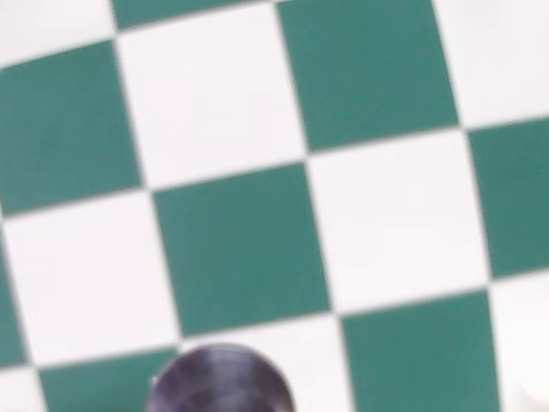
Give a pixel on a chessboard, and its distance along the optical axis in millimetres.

(x=214, y=86), 201 mm

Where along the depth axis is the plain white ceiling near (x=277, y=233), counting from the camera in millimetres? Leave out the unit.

plain white ceiling not visible

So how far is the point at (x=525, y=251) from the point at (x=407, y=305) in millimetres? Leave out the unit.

32

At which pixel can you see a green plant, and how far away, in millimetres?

not found

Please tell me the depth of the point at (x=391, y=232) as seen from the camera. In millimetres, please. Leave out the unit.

203

